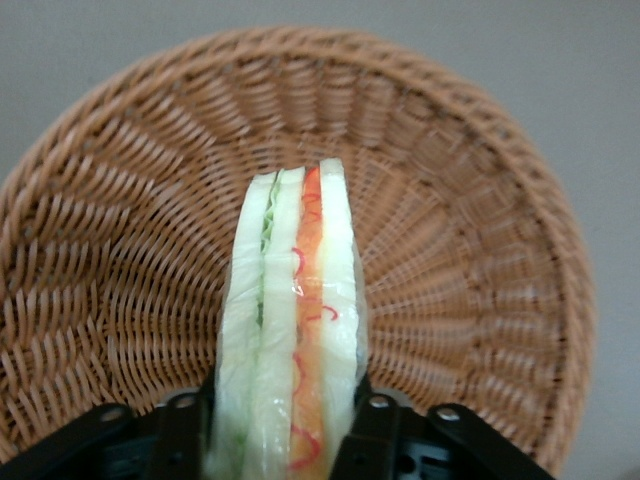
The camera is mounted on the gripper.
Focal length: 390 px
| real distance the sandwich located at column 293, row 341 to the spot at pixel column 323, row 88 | 12.7 cm |
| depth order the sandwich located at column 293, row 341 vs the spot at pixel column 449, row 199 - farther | the spot at pixel column 449, row 199 |
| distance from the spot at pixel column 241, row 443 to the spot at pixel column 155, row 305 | 12.6 cm |
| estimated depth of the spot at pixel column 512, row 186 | 18.9 cm |
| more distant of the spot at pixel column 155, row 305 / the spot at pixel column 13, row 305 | the spot at pixel column 155, row 305 |
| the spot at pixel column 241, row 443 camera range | 11.5 cm |
